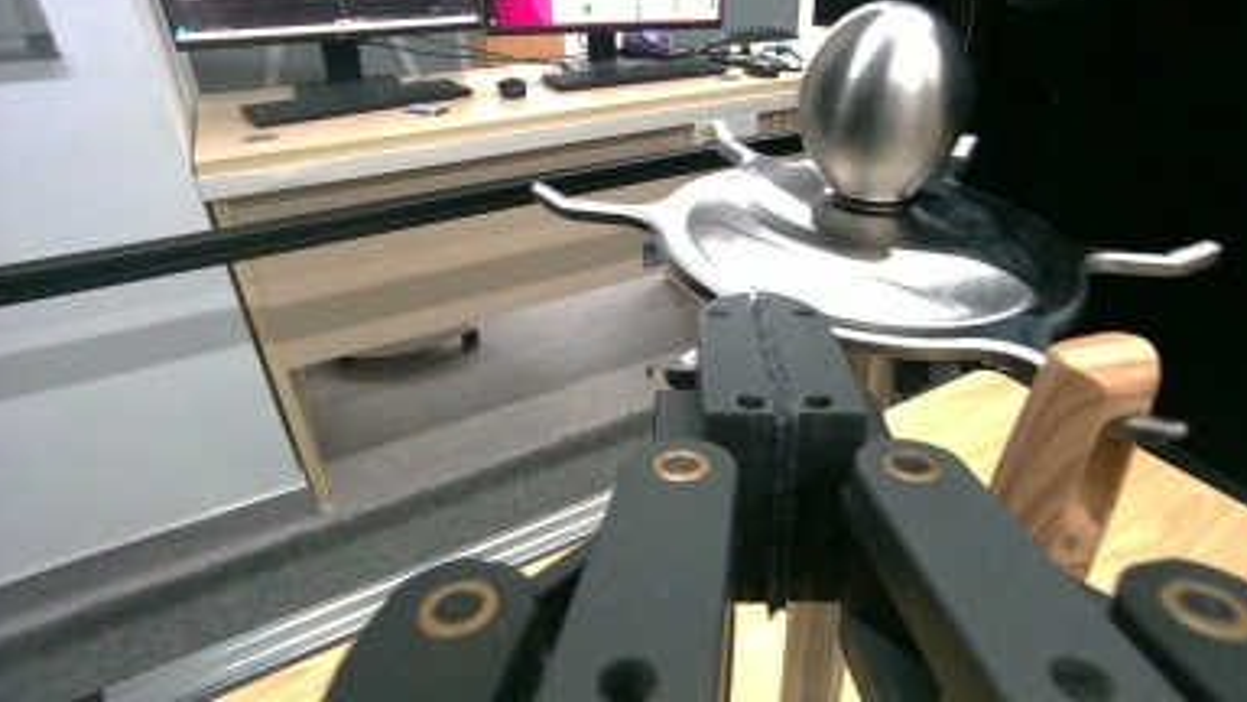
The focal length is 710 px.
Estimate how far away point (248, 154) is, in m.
1.16
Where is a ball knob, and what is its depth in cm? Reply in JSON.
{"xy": [884, 105], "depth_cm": 12.3}
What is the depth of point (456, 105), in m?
1.46
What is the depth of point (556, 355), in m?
1.95
